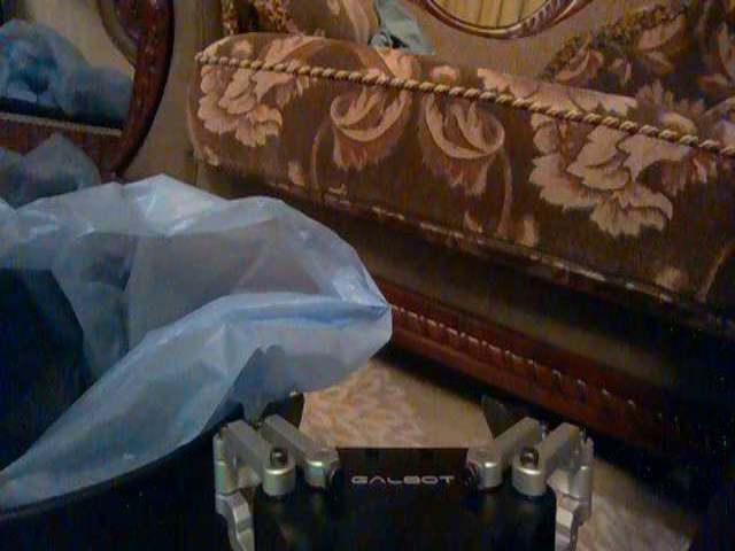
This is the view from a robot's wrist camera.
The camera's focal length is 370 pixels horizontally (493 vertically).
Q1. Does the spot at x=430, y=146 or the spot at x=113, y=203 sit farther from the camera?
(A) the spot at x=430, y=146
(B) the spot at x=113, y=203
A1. (A)

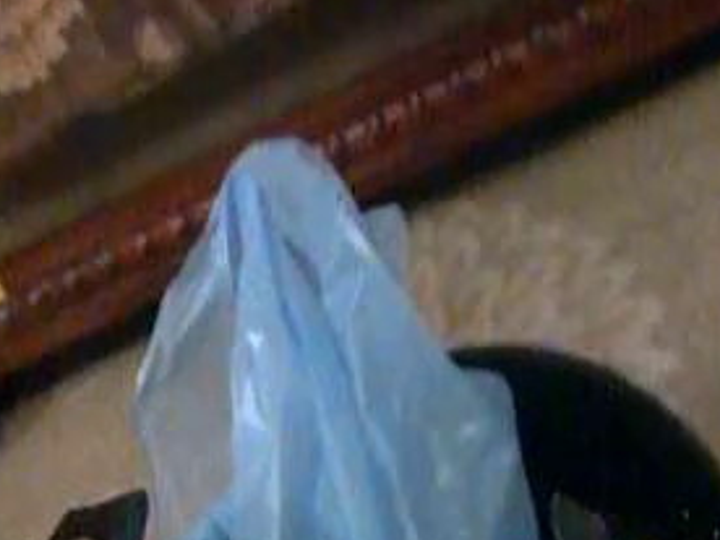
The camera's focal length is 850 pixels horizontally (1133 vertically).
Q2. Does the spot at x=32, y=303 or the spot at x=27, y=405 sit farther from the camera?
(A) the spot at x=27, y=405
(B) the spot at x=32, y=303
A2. (A)

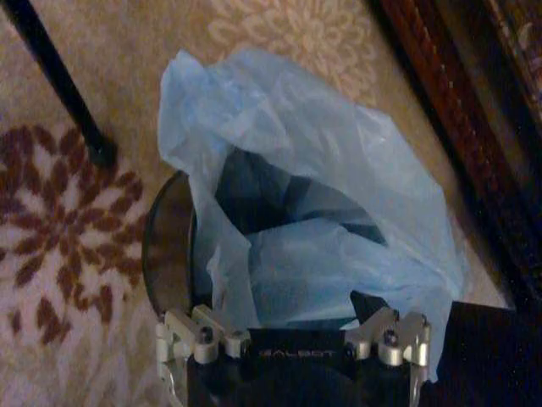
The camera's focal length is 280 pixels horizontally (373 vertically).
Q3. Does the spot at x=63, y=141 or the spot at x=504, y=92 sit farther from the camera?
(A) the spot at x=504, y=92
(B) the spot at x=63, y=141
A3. (A)

